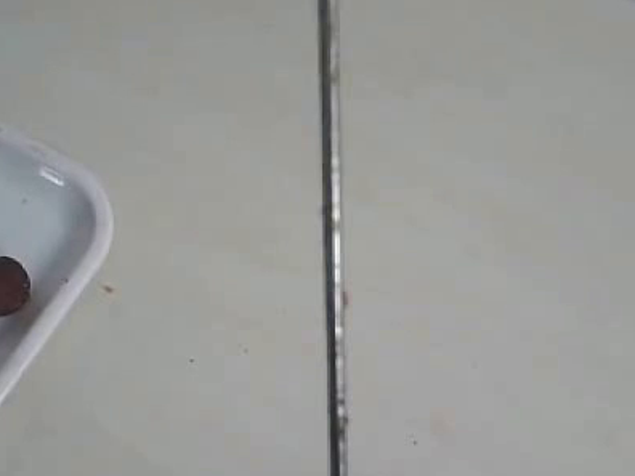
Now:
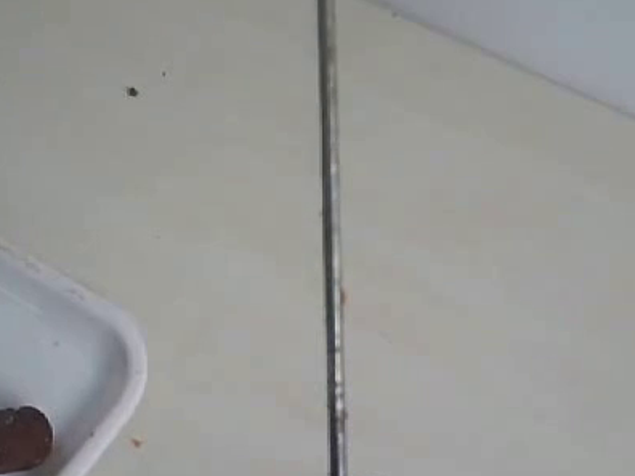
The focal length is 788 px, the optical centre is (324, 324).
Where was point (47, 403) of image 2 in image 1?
[22, 252]
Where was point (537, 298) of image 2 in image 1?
[474, 153]
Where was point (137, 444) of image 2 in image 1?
[108, 290]
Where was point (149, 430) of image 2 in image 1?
[119, 277]
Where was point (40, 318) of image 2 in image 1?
[8, 177]
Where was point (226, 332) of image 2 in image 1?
[186, 188]
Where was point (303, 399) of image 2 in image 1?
[260, 249]
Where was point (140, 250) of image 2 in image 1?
[98, 111]
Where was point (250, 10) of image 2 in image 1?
out of view
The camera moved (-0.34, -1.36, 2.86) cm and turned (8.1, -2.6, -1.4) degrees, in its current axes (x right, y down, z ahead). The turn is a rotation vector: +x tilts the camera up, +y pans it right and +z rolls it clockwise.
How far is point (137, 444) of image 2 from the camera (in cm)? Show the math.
Same point in image 1: (108, 290)
Lens distortion: small
Without the rotation = (108, 290) rotated by (-8.1, 2.6, 1.4) degrees = (145, 397)
Parallax in y = 397 - 444 = -47 px
Pixels from centre = 397 - 324 = 73 px
Depth = (focal length * move down - pixels from centre * move ahead) / parallax = (788 * (-1.36) - 73 * 2.86) / (-47) = (-1071.68 - 208.78) / (-47) = -1280.46 / (-47) = 27.2 cm
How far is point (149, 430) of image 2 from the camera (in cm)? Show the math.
Same point in image 1: (119, 277)
Lens distortion: small
Without the rotation = (119, 277) rotated by (-8.1, 2.6, 1.4) degrees = (156, 384)
Parallax in y = 384 - 430 = -46 px
Pixels from centre = 384 - 324 = 60 px
Depth = (focal length * move down - pixels from centre * move ahead) / parallax = (788 * (-1.36) - 60 * 2.86) / (-46) = (-1071.68 - 171.6) / (-46) = -1243.28 / (-46) = 27.0 cm
